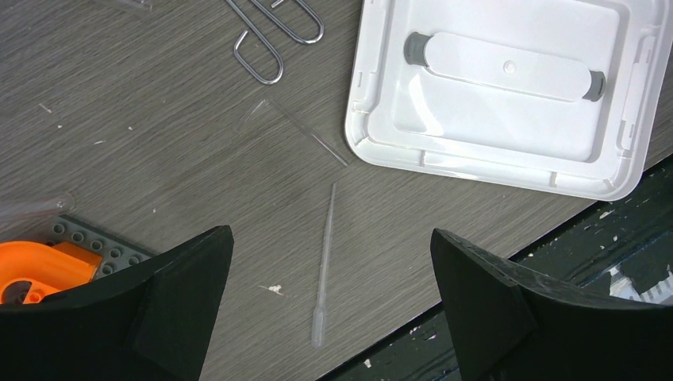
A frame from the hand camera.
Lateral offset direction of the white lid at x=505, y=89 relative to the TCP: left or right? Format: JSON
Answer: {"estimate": "right"}
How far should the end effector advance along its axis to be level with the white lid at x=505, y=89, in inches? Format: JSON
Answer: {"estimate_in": 7.8}
